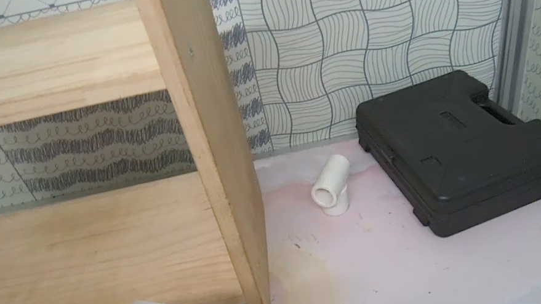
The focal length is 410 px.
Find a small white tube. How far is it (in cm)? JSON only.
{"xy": [328, 192], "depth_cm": 52.7}
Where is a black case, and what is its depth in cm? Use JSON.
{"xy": [472, 162], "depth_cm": 48.0}
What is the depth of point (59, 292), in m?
0.427
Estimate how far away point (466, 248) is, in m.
0.468
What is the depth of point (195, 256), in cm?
43.7
